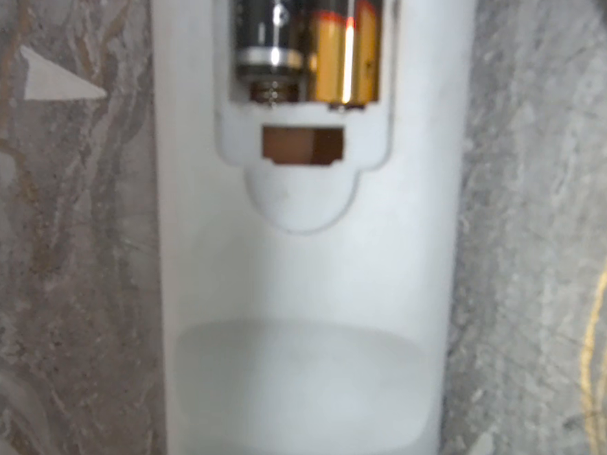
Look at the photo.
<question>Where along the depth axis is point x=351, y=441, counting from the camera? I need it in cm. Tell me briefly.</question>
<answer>The camera sees point x=351, y=441 at a depth of 7.4 cm.</answer>
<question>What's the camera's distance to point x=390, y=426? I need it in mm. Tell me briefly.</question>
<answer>Relative to the camera, point x=390, y=426 sits at a depth of 74 mm.</answer>
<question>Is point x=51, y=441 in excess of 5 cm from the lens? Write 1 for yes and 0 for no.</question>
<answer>1</answer>
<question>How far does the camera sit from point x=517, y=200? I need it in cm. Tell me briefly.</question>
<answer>In camera coordinates, point x=517, y=200 has a depth of 8.3 cm.</answer>
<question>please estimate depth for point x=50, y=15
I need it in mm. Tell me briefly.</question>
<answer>The z-distance from the camera to point x=50, y=15 is 93 mm.</answer>
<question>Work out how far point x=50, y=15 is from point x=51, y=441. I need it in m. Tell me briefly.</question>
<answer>The real-world distance between point x=50, y=15 and point x=51, y=441 is approximately 0.091 m.</answer>
